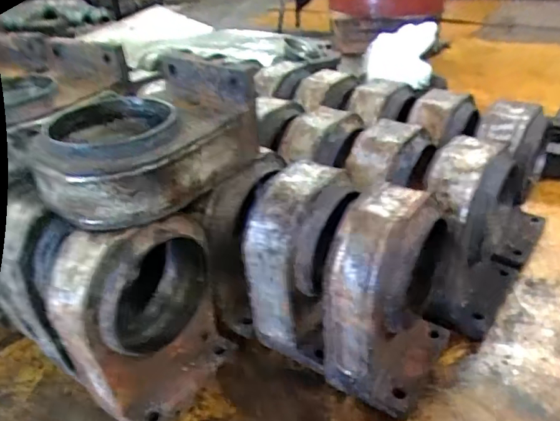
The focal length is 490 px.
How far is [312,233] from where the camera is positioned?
693 mm

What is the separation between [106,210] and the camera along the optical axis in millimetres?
616

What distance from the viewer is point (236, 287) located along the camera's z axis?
85.6cm

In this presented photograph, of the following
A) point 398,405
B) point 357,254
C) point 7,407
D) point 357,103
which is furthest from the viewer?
point 357,103

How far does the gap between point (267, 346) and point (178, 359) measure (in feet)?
0.527

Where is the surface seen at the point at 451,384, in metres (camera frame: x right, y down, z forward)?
(0.273, 0.277, 0.778)

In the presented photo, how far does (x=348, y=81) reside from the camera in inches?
47.34

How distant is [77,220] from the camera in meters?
0.629

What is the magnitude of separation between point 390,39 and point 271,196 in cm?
107.1

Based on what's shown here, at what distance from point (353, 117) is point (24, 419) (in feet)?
2.605

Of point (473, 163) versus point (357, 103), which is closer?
point (473, 163)

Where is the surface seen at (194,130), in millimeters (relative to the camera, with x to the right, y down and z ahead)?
(-119, -111, 684)

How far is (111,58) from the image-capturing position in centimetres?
89.2

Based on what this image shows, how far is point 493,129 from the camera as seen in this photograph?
3.160 ft

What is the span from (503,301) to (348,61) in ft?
5.714

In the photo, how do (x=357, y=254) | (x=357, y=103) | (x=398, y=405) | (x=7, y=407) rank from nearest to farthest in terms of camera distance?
1. (x=357, y=254)
2. (x=398, y=405)
3. (x=7, y=407)
4. (x=357, y=103)

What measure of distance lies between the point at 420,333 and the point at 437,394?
11.0 cm

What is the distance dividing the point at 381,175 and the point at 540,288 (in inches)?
16.84

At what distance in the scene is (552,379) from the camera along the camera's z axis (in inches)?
31.02

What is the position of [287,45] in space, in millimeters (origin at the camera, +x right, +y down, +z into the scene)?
(30, -693, 2051)

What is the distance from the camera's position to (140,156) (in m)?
0.598

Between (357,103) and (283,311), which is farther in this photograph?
(357,103)

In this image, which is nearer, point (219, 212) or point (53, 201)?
point (53, 201)
